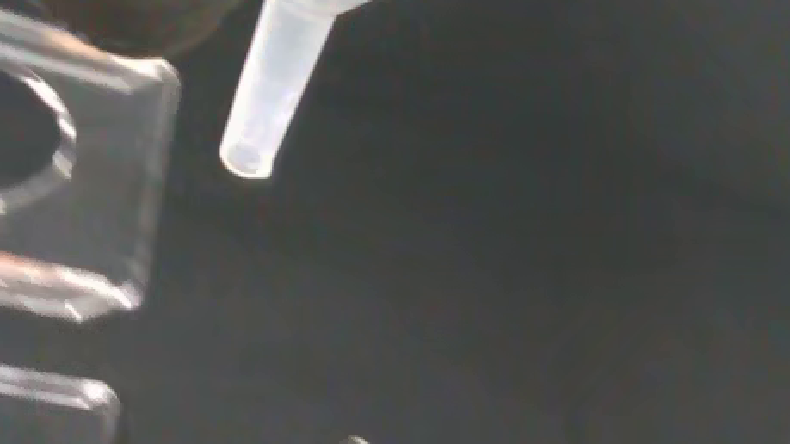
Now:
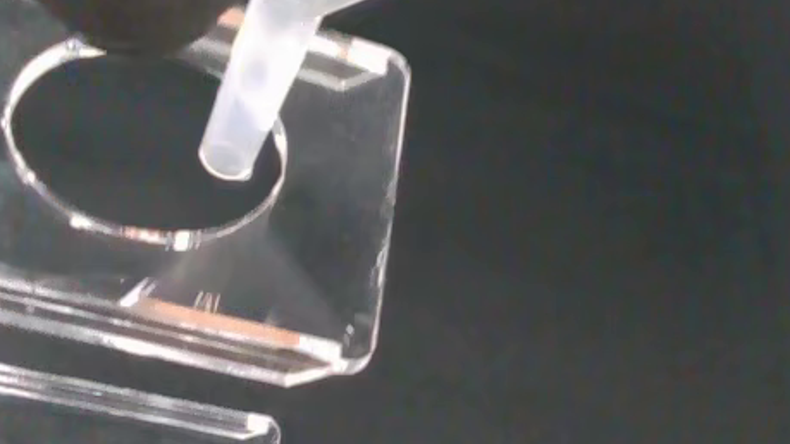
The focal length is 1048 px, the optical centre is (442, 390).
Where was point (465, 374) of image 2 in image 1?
[289, 350]
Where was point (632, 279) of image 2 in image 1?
[442, 269]
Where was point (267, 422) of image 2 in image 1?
[104, 390]
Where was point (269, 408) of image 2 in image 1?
[104, 377]
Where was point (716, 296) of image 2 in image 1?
[516, 284]
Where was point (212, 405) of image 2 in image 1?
[55, 377]
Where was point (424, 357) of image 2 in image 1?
[252, 335]
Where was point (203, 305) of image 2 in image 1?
[2, 249]
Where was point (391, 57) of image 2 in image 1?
[164, 65]
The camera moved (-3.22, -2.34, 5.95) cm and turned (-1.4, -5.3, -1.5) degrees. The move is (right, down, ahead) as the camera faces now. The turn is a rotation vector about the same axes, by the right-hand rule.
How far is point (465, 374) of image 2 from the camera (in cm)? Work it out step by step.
In image 1: (289, 350)
Lens distortion: small
With the camera's turn undone = (289, 350) rotated by (1.4, 5.3, 1.5) degrees = (388, 322)
Parallax in x = 388 - 465 = -77 px
Pixels from centre = 388 - 442 = -54 px
Depth = (focal length * move right - pixels from centre * move ahead) / parallax = (1048 * (-3.22) - (-54) * 5.95) / (-77) = (-3374.56 - (-321.3)) / (-77) = -3053.26 / (-77) = 39.7 cm
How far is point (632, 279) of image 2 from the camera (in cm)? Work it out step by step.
In image 1: (442, 269)
Lens distortion: small
With the camera's turn undone = (442, 269) rotated by (1.4, 5.3, 1.5) degrees = (543, 244)
Parallax in x = 543 - 632 = -89 px
Pixels from centre = 543 - 442 = 101 px
Depth = (focal length * move right - pixels from centre * move ahead) / parallax = (1048 * (-3.22) - 101 * 5.95) / (-89) = (-3374.56 - 600.95) / (-89) = -3975.51 / (-89) = 44.7 cm
